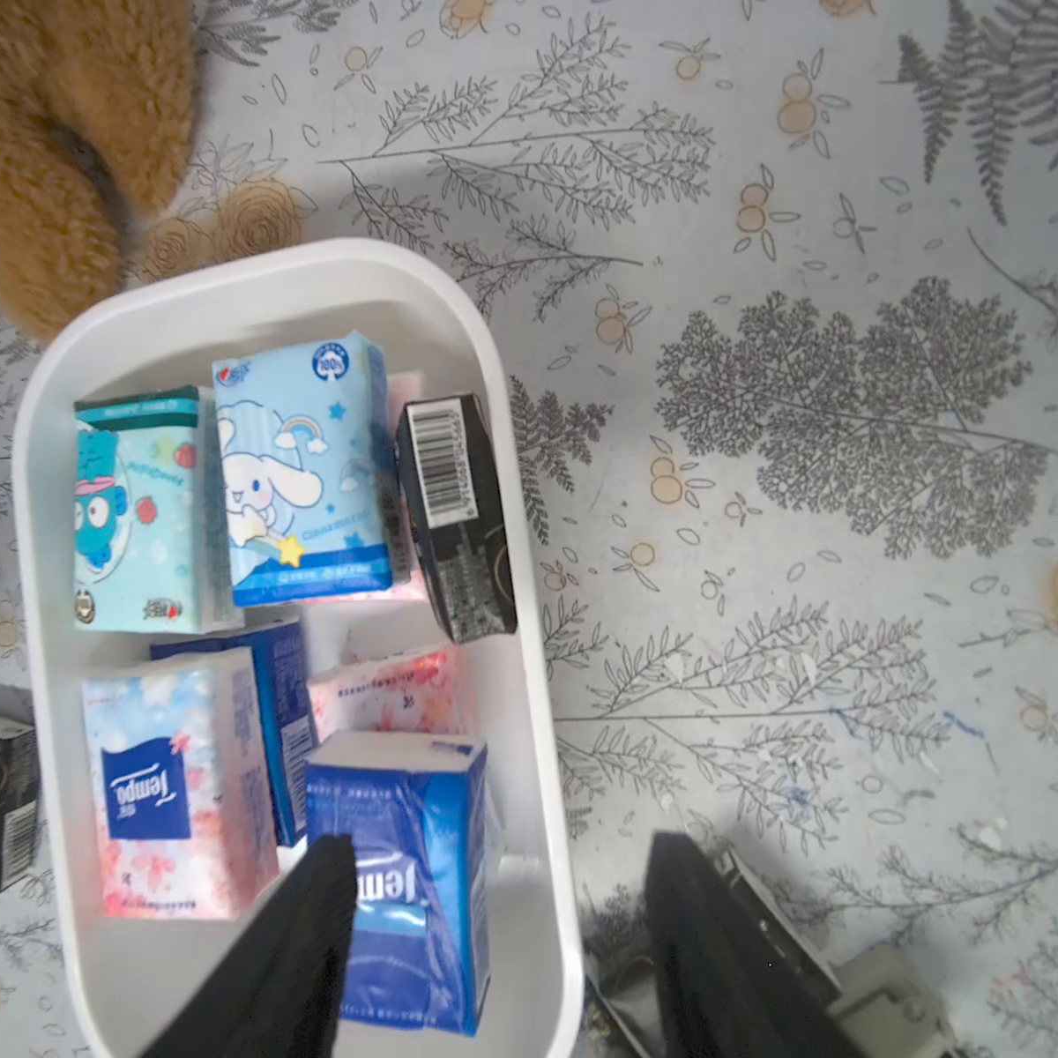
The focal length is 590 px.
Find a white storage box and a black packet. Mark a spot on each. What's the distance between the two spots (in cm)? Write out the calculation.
White storage box: pixel (317, 292), depth ≈ 18.5 cm
Black packet: pixel (447, 468), depth ≈ 16.1 cm
Difference across the image ≈ 6.8 cm
Depth difference = 18.5 − 16.1 = 2.4 cm
Straight-line distance = √(difference across the image² + depth difference²) = √(6.8² + 2.4²) = 7.2 cm
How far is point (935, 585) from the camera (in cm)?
20.3
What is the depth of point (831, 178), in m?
0.210
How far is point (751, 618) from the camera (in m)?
0.213
